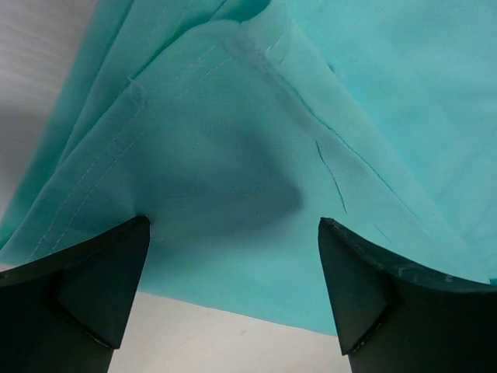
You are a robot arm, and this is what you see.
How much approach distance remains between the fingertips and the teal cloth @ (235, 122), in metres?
0.020

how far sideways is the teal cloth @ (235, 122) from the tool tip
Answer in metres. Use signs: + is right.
+0.002

